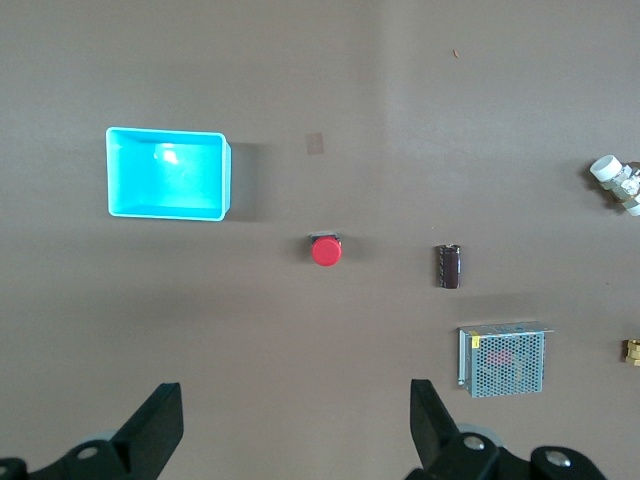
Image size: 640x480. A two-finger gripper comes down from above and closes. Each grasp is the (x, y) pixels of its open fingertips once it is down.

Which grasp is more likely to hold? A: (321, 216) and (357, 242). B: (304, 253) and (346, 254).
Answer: B

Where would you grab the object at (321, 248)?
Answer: [[304, 253], [346, 242]]

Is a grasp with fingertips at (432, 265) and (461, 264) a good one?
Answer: Yes

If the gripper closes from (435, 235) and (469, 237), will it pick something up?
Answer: No

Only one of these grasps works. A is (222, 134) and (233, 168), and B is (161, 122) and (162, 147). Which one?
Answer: B

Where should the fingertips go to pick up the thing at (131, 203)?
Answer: [[175, 125], [175, 146]]

